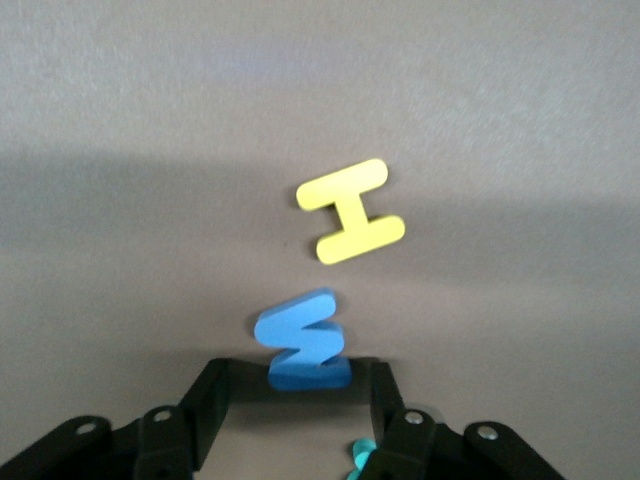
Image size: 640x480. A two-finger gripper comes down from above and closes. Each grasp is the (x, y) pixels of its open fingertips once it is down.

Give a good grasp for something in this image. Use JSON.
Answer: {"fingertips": [[234, 354], [371, 328]]}

